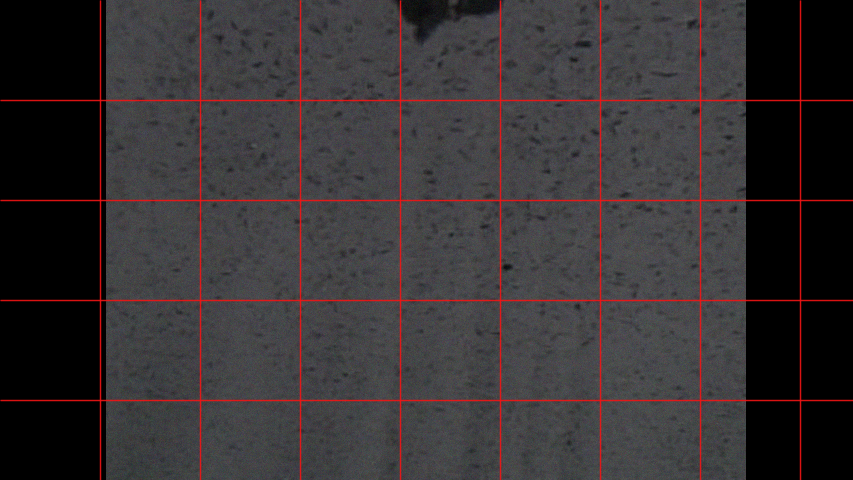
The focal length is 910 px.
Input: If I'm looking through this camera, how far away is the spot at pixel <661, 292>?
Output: 24.5cm
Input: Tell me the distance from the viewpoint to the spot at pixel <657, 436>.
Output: 32.1cm
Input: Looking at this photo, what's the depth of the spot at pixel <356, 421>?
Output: 33.6cm
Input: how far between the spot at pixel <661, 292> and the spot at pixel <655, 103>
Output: 7.4cm
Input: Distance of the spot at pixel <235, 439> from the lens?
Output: 36.3cm
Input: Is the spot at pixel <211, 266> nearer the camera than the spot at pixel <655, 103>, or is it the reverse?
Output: the spot at pixel <655, 103>
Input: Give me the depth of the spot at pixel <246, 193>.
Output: 22.7cm
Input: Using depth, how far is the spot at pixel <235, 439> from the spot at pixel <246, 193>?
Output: 16.6cm
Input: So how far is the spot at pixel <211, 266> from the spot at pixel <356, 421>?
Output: 10.5cm
